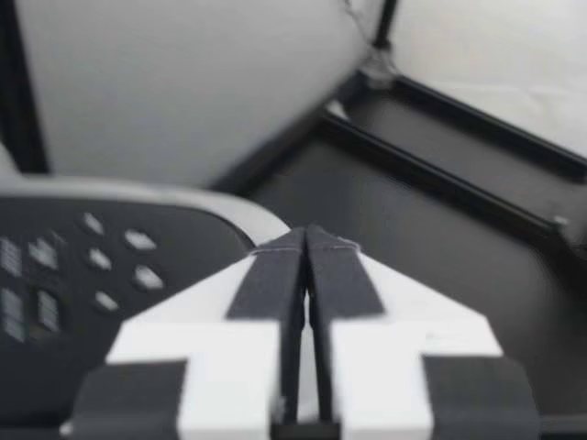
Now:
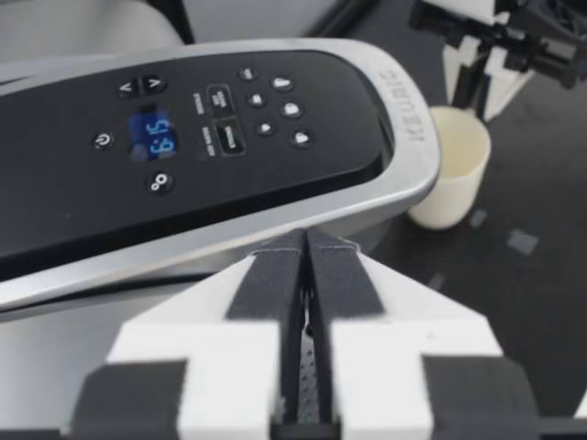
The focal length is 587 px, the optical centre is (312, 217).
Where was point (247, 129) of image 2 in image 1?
[75, 300]
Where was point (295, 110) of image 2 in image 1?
[150, 277]
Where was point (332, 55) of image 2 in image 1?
[212, 214]
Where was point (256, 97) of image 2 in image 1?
[97, 255]
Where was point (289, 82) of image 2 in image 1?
[146, 237]
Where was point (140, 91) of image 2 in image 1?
out of view
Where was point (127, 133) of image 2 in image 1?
out of view
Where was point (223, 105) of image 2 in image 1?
[45, 261]
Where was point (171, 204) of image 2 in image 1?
out of view
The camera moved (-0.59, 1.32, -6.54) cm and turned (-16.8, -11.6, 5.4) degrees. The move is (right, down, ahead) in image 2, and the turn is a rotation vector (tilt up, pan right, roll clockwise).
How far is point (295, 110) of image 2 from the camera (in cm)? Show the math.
Match in image 1: (150, 277)
Lens distortion: small
Without the rotation = (150, 277) rotated by (16.8, 11.6, -5.4) degrees = (270, 113)
Parallax in x = 270 - 295 = -25 px
Pixels from centre = 270 - 312 = -42 px
Depth = (focal length * move right - pixels from centre * move ahead) / parallax = (587 * (-0.59) - (-42) * (-6.54)) / (-25) = (-346.33 - 274.68) / (-25) = -621.01 / (-25) = 24.8 cm
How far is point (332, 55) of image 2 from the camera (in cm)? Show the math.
Match in image 1: (212, 214)
Lens distortion: small
Without the rotation = (212, 214) rotated by (16.8, 11.6, -5.4) degrees = (323, 42)
Parallax in y = 42 - 55 = -13 px
Pixels from centre = 42 - 217 = -175 px
Depth = (focal length * move down - pixels from centre * move ahead) / parallax = (587 * 1.32 - (-175) * (-6.54)) / (-13) = (774.84 - 1144.5) / (-13) = -369.66 / (-13) = 28.4 cm
